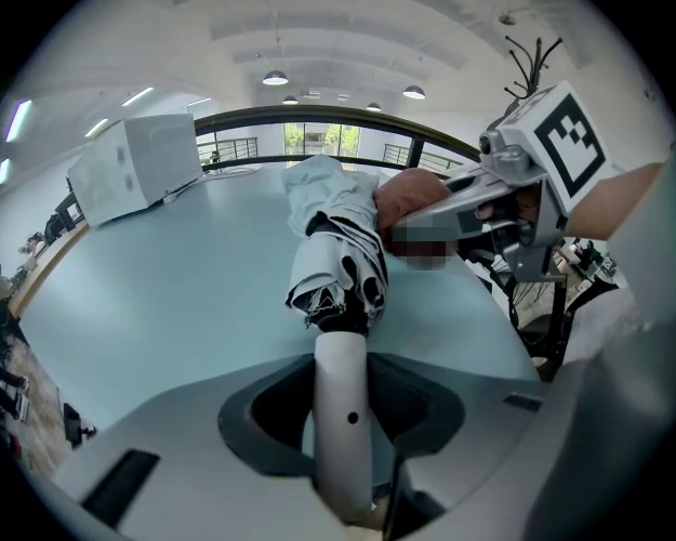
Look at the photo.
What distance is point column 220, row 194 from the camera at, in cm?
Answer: 36.0 cm
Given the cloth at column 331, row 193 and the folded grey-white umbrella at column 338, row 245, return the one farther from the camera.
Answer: the cloth
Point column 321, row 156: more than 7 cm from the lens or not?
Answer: yep
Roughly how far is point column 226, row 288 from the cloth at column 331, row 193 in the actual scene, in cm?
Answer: 14.4 cm
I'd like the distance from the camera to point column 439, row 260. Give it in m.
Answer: 0.148 m
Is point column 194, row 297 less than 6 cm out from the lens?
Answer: nope
